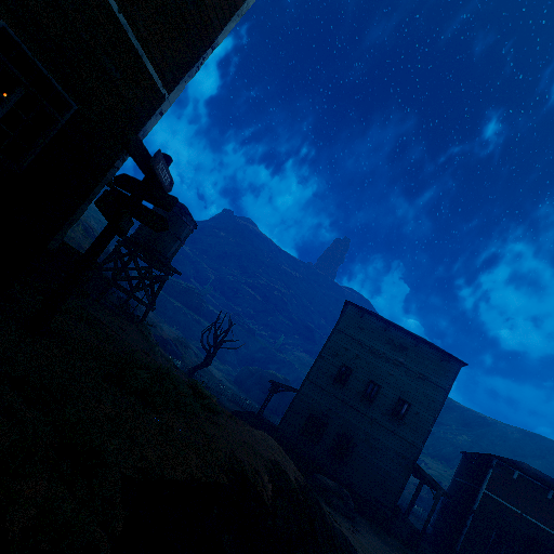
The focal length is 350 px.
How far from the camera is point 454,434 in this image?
65757mm

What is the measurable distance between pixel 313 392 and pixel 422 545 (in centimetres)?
1180

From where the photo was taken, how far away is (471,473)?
24.9 m

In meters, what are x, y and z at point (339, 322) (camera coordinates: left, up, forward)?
(-4.22, -3.29, 24.37)

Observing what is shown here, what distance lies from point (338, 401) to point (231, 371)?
4454 cm

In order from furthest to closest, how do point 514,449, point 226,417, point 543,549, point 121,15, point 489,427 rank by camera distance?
point 489,427
point 514,449
point 543,549
point 226,417
point 121,15

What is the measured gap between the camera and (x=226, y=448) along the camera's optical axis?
17.4ft

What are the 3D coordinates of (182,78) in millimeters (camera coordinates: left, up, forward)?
(2065, 4233, 7441)

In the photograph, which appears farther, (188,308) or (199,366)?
(188,308)

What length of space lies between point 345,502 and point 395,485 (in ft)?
15.5

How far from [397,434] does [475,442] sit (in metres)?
54.5

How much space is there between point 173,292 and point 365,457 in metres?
53.9

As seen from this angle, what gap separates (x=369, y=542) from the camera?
51.0 ft

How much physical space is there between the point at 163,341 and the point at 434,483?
2683 centimetres

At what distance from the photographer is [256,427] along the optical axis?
2514 cm

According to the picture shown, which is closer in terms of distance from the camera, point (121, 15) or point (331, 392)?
point (121, 15)

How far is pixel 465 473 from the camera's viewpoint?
85.5 feet

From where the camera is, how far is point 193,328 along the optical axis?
65449 millimetres

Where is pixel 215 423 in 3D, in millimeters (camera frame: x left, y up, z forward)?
(1182, -2795, 6405)

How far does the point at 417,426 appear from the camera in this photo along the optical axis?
21792mm

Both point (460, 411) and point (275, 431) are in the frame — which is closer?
point (275, 431)

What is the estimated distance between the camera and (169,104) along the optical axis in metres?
7.37

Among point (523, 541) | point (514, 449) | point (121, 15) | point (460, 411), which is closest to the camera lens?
point (121, 15)
